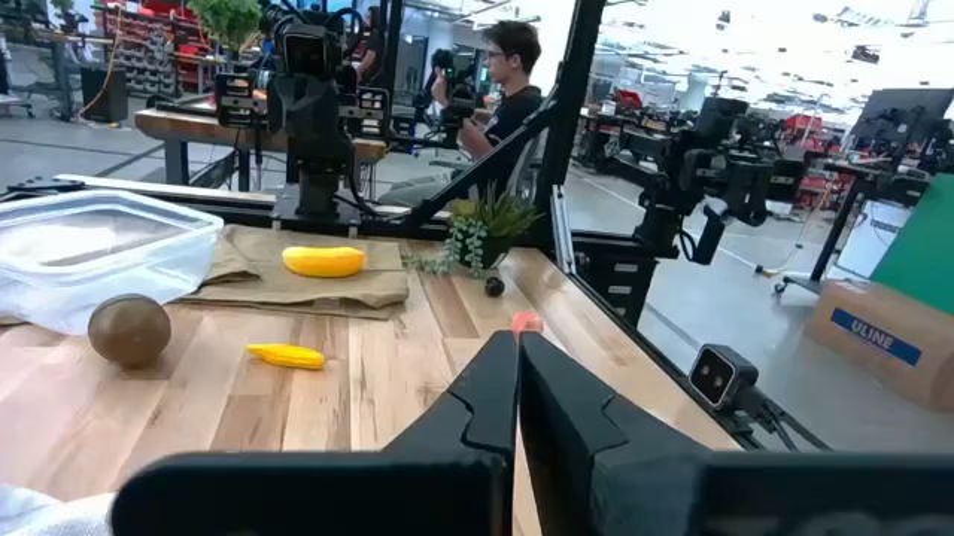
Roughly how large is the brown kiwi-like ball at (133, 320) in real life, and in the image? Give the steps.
Actual span ≈ 5.2 cm
Opposite edges: (114, 360), (146, 296)
Span in pixels = √((146 − 114)² + (360 − 296)²) = 72 px
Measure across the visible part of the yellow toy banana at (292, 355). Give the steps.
Actual span ≈ 6.1 cm
Opposite edges: (250, 352), (323, 358)
Span in pixels = √((323 − 250)² + (358 − 352)²) = 73 px
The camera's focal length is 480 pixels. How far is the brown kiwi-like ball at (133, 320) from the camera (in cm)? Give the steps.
Depth = focal length × actual span / span in pixels = 480 × 5.2 / 72 = 34.7 cm
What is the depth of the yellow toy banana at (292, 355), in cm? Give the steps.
Depth = focal length × actual span / span in pixels = 480 × 6.1 / 73 = 40.1 cm
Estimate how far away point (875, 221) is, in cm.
356.1
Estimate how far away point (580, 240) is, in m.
0.85
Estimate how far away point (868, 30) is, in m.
3.77
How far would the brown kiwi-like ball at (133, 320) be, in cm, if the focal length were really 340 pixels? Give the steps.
Depth = focal length × actual span / span in pixels = 340 × 5.2 / 72 = 24.6 cm
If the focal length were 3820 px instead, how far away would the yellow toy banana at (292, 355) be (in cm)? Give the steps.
Depth = focal length × actual span / span in pixels = 3820 × 6.1 / 73 = 319.2 cm
